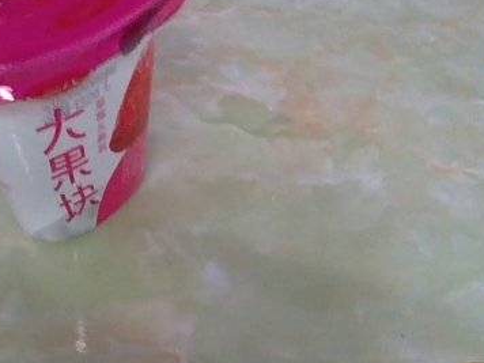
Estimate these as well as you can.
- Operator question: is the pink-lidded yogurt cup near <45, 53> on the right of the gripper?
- No.
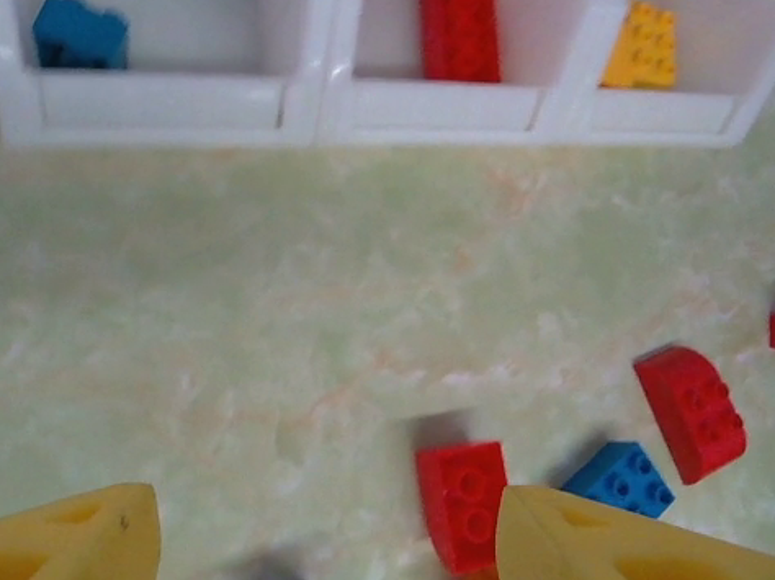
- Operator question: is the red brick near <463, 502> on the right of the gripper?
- Yes.
